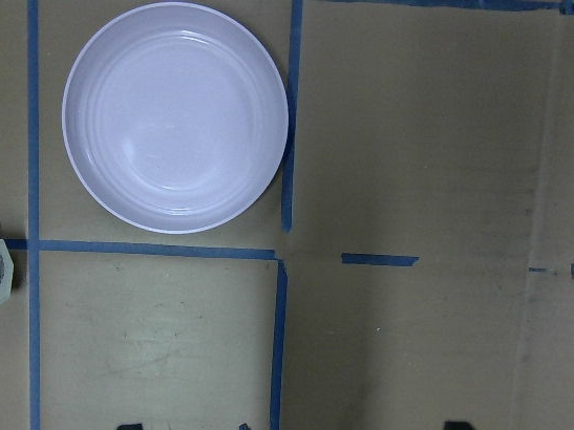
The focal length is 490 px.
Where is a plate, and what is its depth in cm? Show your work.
Location: (175, 110)
Edge pixels: (62, 117), (288, 117)
Apparent size = 288 − 62 = 226 px
Actual size ≈ 19.9 cm
Depth = focal length × actual size / apparent size = 490 × 19.9 / 226 = 43.1 cm
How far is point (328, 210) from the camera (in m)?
0.462
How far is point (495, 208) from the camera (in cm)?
46.2
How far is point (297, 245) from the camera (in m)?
0.466
